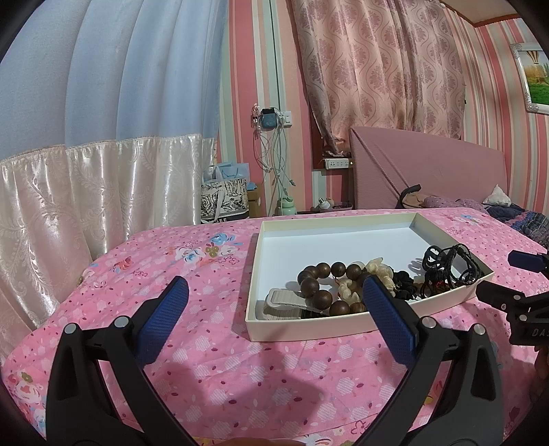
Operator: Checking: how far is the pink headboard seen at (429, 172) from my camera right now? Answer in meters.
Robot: 1.094
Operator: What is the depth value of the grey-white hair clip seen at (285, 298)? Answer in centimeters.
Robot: 19.2
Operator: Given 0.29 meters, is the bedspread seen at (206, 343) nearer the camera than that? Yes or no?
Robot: yes
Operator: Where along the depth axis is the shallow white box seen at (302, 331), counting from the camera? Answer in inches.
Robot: 6.7
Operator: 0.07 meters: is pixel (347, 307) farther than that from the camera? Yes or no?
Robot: yes
